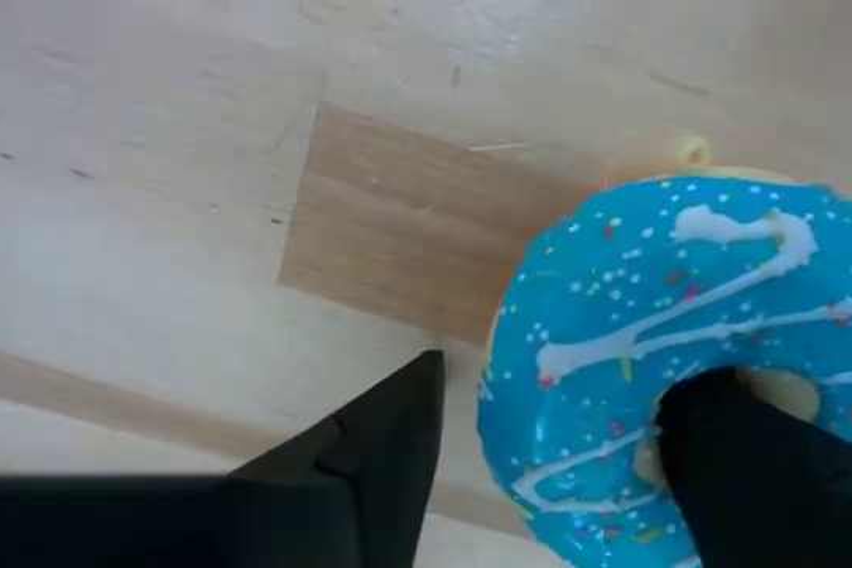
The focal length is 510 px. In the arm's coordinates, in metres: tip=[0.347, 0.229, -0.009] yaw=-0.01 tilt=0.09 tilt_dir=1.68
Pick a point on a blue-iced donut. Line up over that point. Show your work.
Blue-iced donut: pixel (720, 317)
Going straight down, the gripper lands at: (549, 373)
Error right in the image ~ 0.023 m
Error up in the image ~ 0.022 m
Image right, in the arm's axes = (cos(yaw), sin(yaw)) = (cos(-0.01), sin(-0.01)) = (1.000, -0.010)
Image up, in the arm's axes = (-sin(yaw), cos(yaw)) = (0.010, 1.000)
Move = error right * image right + error up * image up = 0.023 * (1.000, -0.010) + 0.022 * (0.010, 1.000) = (0.023, 0.022) m
Target = tip + move = (0.347, 0.229) + (0.023, 0.022) = (0.370, 0.251) m
Distance to move = sqrt(0.023**2 + 0.022**2) = 0.032 m
Lined up before moving (within 0.02 m)? 0.032 >= 0.02, so no
